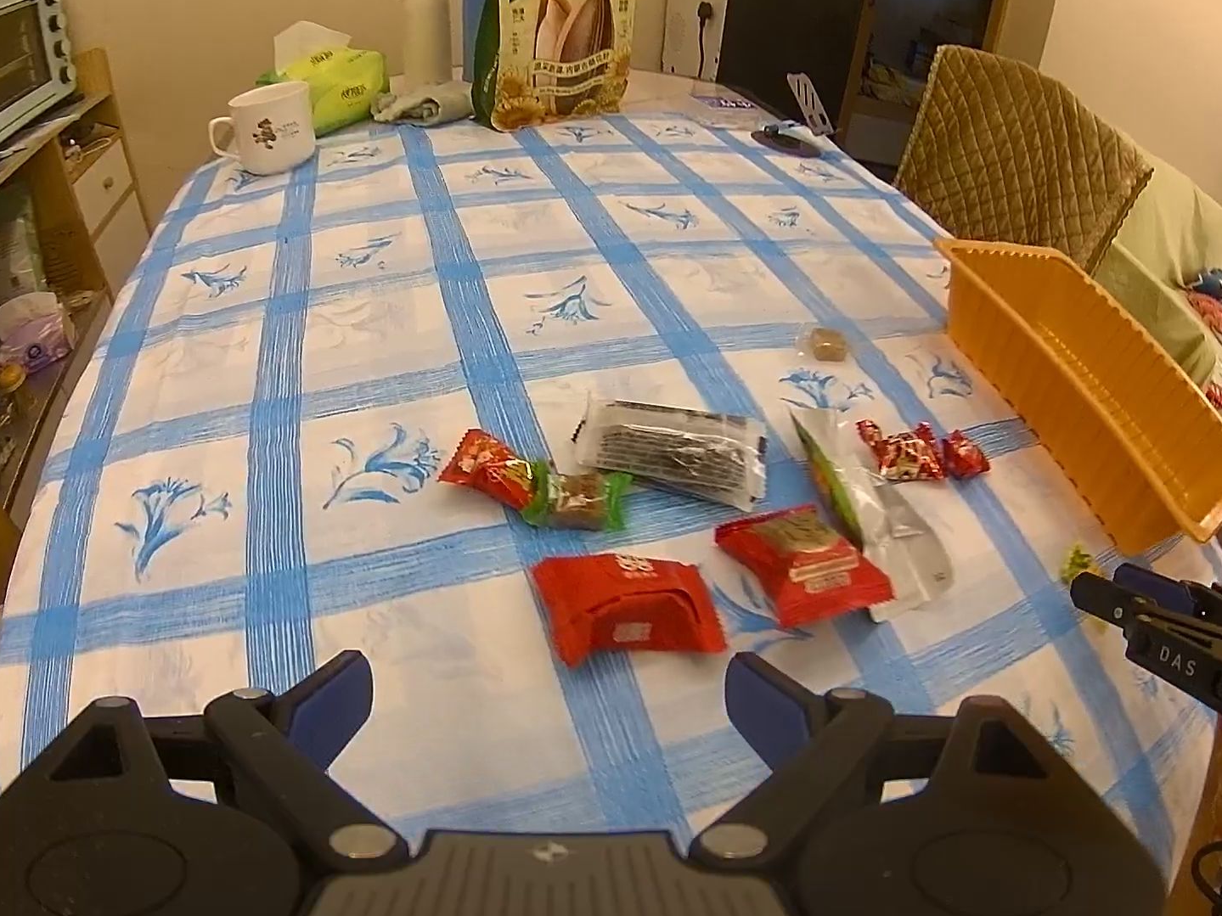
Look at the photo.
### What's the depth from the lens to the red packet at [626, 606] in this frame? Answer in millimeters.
223 millimeters

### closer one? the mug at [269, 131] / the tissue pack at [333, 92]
the mug

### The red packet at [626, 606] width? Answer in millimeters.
36 millimeters

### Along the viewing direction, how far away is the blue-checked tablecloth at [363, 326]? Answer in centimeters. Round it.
36 centimeters

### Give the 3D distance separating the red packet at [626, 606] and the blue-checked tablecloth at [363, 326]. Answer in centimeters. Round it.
25 centimeters

